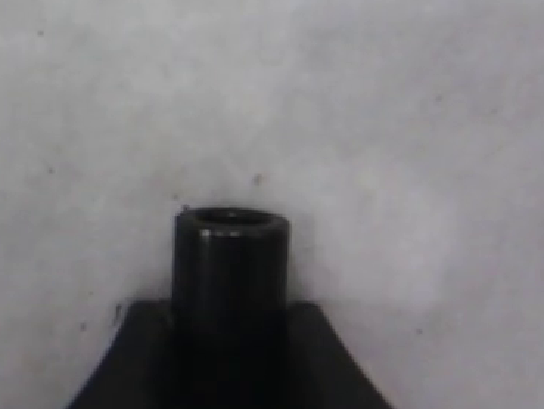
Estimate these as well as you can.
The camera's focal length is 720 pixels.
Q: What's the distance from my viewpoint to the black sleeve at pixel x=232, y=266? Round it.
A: approx. 11cm
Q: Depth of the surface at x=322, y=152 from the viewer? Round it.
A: approx. 11cm
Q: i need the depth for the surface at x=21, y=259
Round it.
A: approx. 11cm
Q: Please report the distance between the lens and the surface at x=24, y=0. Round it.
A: approx. 10cm
